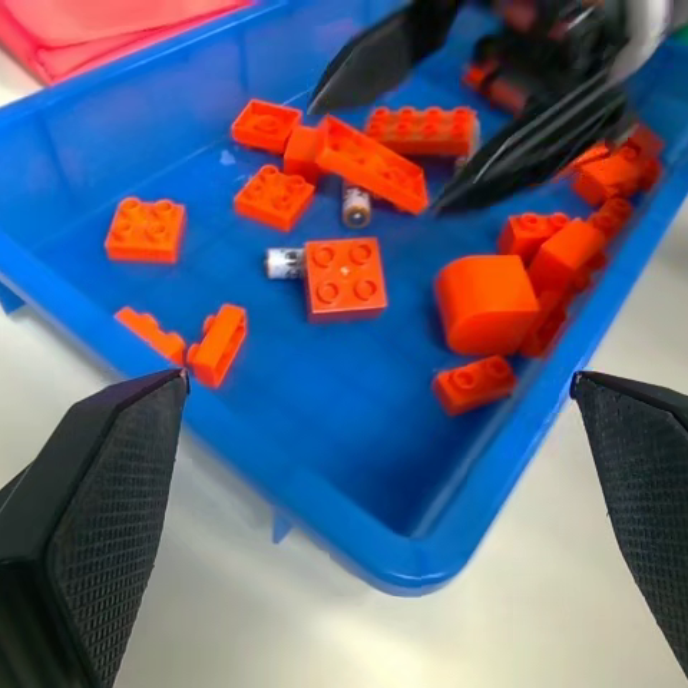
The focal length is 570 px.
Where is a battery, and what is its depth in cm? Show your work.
Location: (356, 199)
Opposite edges: (356, 187), (356, 228)
Size in the image = 228 - 187 = 41 px
Real size: about 2.1 cm
Depth = focal length * real size / size in the image = 570 * 2.1 / 41 = 29.2 cm
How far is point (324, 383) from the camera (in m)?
0.228
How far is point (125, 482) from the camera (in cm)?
7.3
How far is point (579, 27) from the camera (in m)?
0.188
